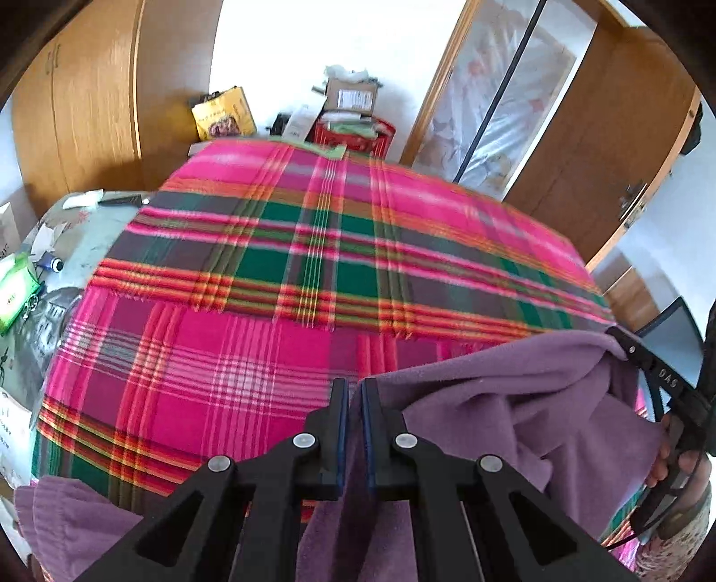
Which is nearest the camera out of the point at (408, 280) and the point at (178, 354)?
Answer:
point at (178, 354)
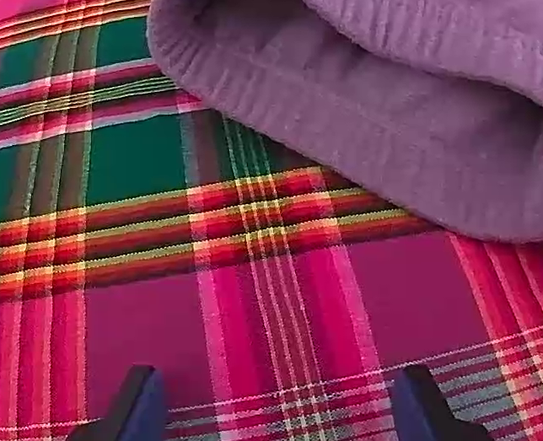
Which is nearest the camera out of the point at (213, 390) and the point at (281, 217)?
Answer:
point at (213, 390)
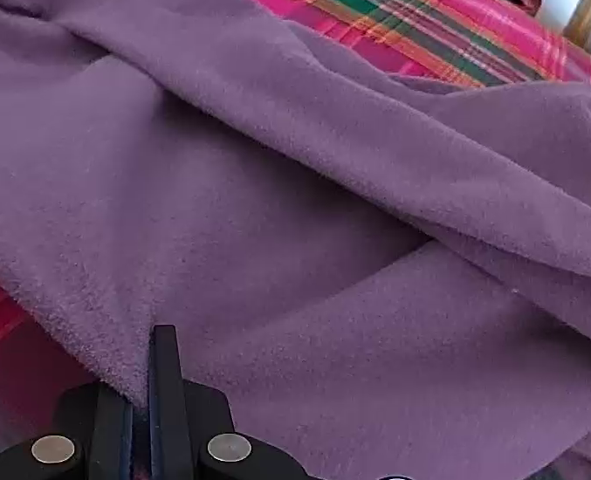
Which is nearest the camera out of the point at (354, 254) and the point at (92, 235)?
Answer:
point at (92, 235)
